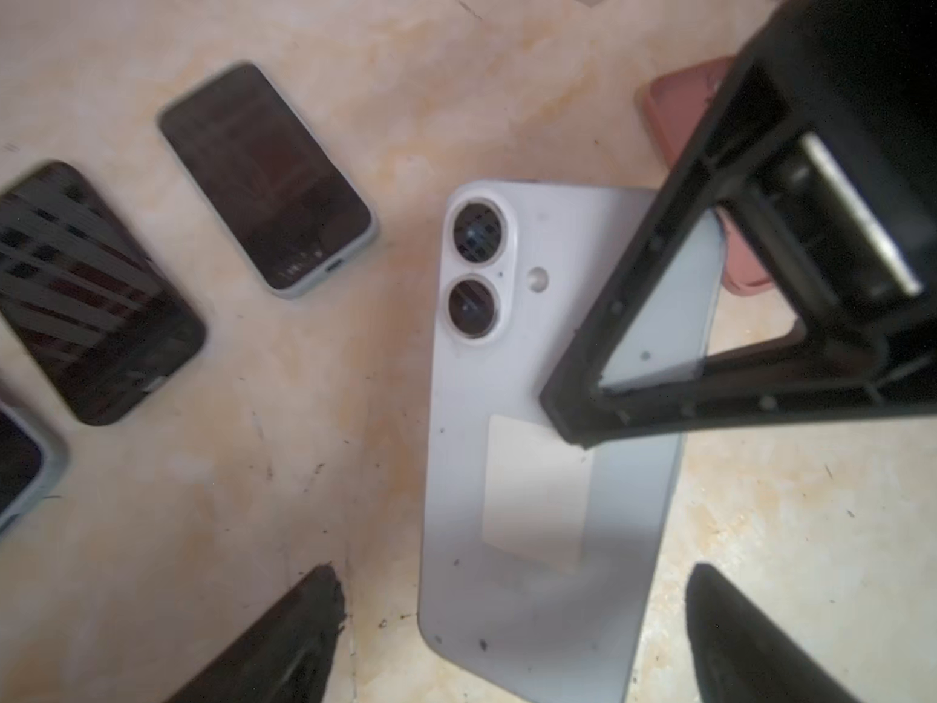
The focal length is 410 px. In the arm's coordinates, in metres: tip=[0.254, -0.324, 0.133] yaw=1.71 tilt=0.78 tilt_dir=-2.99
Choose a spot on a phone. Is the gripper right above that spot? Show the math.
Phone: at (296, 215)
Where the gripper would land: (509, 575)
Error right in the picture ≈ -0.124 m
Error up in the picture ≈ 0.169 m
Picture right, in the arm's axes = (cos(yaw), sin(yaw)) = (cos(1.71), sin(1.71)) = (-0.139, 0.990)
Picture up, in the arm's axes = (-sin(yaw), cos(yaw)) = (-0.990, -0.139)
Move = error right × picture right + error up × picture up = -0.124 × (-0.139, 0.990) + 0.169 × (-0.990, -0.139) = (-0.150, -0.146) m
New position = tip + move = (0.254, -0.324) + (-0.150, -0.146) = (0.104, -0.470) m
Length of the move = √((-0.150)² + (-0.146)²) = 0.209 m
Lined up (within 0.02 m)? 0.209 ≥ 0.02, so no
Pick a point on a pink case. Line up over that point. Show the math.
Pink case: at (675, 101)
Where the gripper would land: (509, 575)
Error right in the picture ≈ 0.111 m
Error up in the picture ≈ 0.254 m
Picture right, in the arm's axes = (cos(yaw), sin(yaw)) = (cos(1.71), sin(1.71)) = (-0.139, 0.990)
Picture up, in the arm's axes = (-sin(yaw), cos(yaw)) = (-0.990, -0.139)
Move = error right × picture right + error up × picture up = 0.111 × (-0.139, 0.990) + 0.254 × (-0.990, -0.139) = (-0.267, 0.075) m
New position = tip + move = (0.254, -0.324) + (-0.267, 0.075) = (-0.013, -0.249) m
Length of the move = √((-0.267)² + 0.075²) = 0.277 m
Lined up already (within 0.02 m)? 0.277 ≥ 0.02, so no
